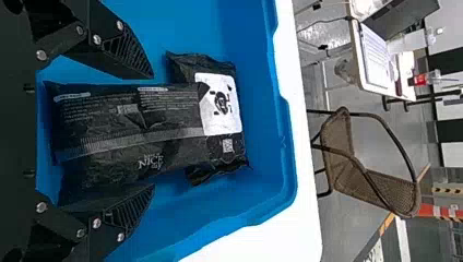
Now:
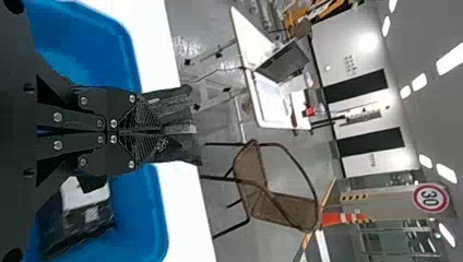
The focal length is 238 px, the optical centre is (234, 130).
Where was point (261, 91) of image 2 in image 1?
[367, 47]
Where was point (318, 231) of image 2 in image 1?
[399, 220]
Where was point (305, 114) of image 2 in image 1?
[411, 82]
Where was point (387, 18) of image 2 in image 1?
out of view
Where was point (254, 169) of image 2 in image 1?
[342, 140]
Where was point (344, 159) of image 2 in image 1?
[444, 145]
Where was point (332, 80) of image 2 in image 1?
[445, 45]
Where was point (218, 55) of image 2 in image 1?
[316, 6]
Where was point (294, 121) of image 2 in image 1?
[398, 89]
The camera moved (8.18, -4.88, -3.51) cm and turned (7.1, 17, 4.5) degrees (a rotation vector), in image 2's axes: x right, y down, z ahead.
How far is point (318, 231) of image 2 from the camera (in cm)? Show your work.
Same point in image 1: (399, 220)
Lens distortion: small
With the camera's turn undone = (399, 220) rotated by (-7.1, -17, -4.5) degrees = (322, 230)
Shift in x = 322 - 318 = 4 px, too small to triangulate
Depth ≈ 398.7 cm
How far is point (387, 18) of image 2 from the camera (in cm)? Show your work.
Same point in image 1: out of view, so can't triangulate
Depth ≈ 656.5 cm
